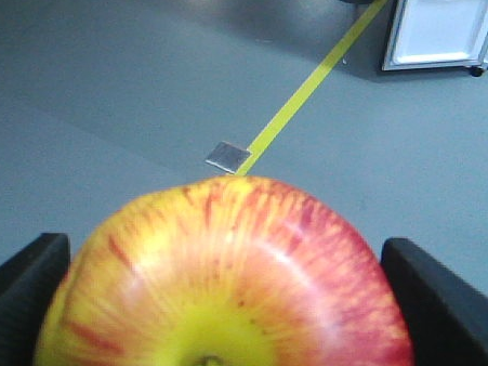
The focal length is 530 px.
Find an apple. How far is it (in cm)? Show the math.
Location: (225, 298)
Edge pixels: (54, 297), (393, 297)
Apparent size = 393 - 54 = 339 px
Actual size ≈ 6.2 cm
Depth = focal length * actual size / apparent size = 530 * 6.2 / 339 = 9.7 cm
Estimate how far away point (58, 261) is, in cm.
10.8
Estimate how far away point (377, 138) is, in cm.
182.4
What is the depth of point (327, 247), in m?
0.10
